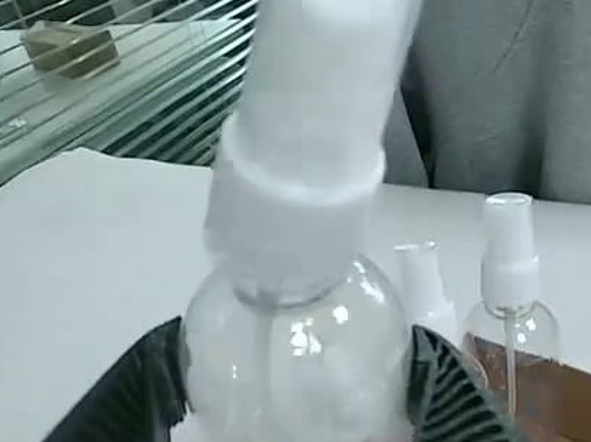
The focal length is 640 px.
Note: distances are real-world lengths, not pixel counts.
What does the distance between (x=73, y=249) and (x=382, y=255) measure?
0.32m

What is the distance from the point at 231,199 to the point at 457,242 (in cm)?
48.1

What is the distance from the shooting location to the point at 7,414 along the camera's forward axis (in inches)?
19.06

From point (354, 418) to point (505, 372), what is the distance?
7.45 inches

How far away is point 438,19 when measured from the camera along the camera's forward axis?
57.3 cm

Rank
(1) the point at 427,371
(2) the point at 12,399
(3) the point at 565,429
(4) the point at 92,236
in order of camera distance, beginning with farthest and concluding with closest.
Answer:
(4) the point at 92,236, (2) the point at 12,399, (3) the point at 565,429, (1) the point at 427,371

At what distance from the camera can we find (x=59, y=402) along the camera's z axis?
19.03 inches

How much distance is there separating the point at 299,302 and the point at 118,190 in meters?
0.69

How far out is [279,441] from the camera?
0.12 m

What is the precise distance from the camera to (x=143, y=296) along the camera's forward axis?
577 millimetres

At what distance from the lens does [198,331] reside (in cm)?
12.2

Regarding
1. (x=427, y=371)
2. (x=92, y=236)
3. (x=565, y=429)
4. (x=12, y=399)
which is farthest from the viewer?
(x=92, y=236)

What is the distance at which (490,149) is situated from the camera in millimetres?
607

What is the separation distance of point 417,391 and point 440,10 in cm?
50.7

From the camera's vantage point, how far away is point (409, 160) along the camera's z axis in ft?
2.18

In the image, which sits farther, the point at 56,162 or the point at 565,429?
the point at 56,162

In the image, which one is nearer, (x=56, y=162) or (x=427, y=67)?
(x=427, y=67)

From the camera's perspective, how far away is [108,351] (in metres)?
0.52

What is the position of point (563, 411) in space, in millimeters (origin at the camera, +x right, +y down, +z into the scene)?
(146, 104, 344)

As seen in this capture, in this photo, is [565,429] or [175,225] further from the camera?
[175,225]

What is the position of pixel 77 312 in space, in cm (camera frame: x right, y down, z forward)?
(-19.3, 8.2, 57.8)

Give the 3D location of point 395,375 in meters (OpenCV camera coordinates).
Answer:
(0.019, 0.029, 0.120)
